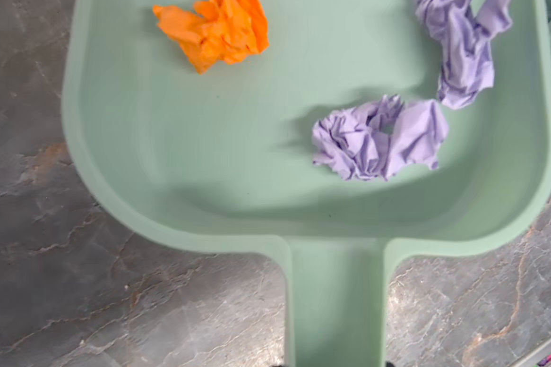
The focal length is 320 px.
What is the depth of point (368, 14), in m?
0.120
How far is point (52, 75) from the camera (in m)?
0.181
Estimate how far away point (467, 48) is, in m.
0.120
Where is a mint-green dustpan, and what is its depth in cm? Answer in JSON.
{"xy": [190, 150], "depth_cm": 10.9}
